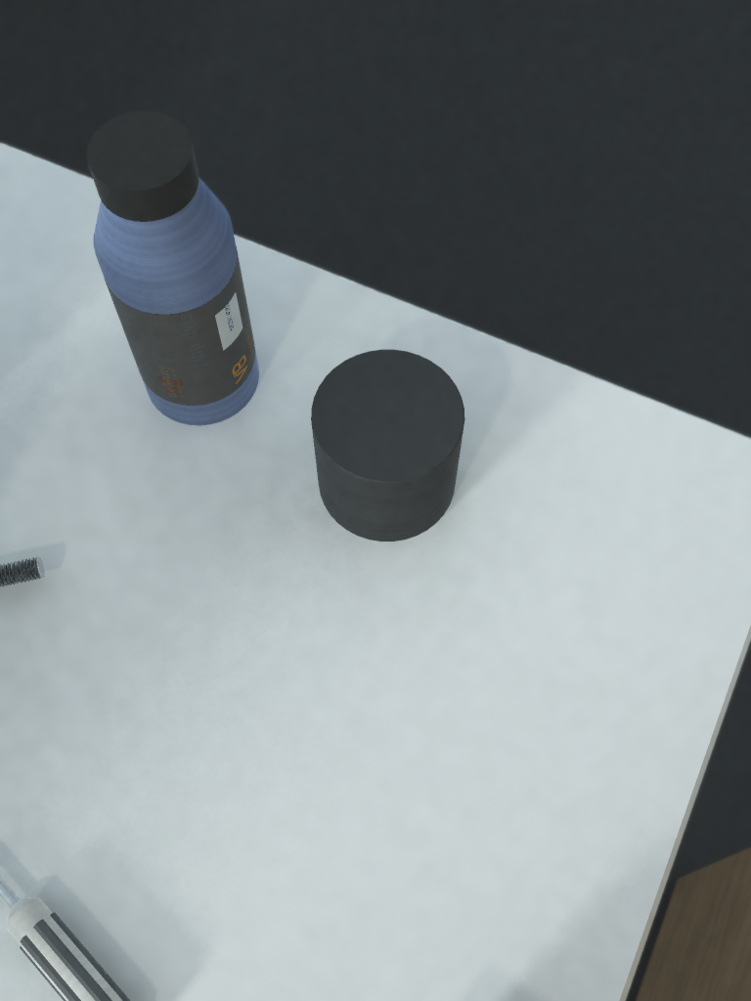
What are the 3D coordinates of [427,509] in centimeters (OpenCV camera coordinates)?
(1.8, 0.3, 37.0)

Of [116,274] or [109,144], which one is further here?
[116,274]

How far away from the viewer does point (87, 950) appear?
32.1 cm

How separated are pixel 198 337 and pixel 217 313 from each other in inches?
0.44

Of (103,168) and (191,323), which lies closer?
(103,168)

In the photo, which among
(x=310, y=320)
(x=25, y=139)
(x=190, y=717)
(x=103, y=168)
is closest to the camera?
(x=103, y=168)

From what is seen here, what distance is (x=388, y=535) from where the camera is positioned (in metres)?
0.379

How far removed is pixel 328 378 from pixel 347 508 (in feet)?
0.149

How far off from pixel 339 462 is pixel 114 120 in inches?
4.79

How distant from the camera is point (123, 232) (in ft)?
1.041

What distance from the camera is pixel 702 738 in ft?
1.163

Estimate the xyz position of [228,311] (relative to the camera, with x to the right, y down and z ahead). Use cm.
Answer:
(-4.9, -6.3, 35.6)

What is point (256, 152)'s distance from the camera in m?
1.553

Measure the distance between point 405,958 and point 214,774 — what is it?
0.083m

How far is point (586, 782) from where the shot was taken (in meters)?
0.349

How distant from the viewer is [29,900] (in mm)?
323

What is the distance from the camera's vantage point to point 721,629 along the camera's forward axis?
37.1 cm

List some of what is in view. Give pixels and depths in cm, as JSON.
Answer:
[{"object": "bottle", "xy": [172, 269], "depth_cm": 32.5}]
